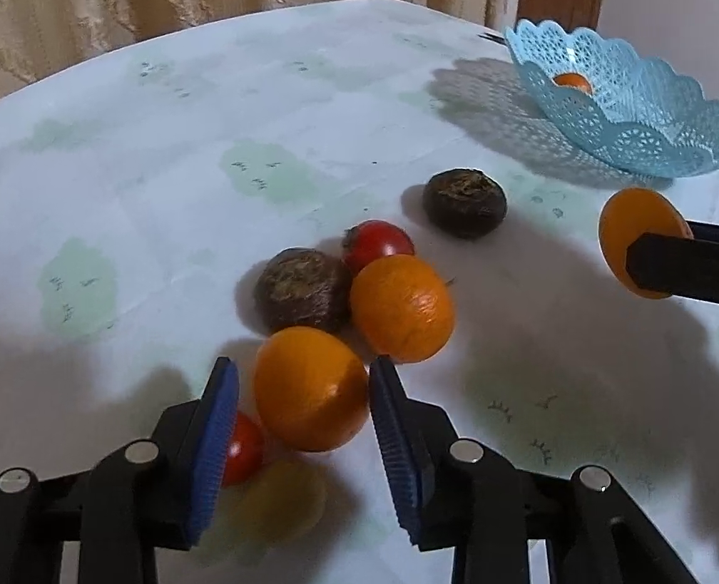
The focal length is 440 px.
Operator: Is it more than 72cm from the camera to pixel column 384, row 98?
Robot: no
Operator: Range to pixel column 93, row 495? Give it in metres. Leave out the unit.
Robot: 0.060
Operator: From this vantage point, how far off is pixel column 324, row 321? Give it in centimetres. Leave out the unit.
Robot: 16.0
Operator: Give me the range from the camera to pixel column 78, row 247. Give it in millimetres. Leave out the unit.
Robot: 195
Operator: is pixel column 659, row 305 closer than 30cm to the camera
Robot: yes
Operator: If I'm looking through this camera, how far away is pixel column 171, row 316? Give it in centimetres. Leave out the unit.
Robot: 17.3
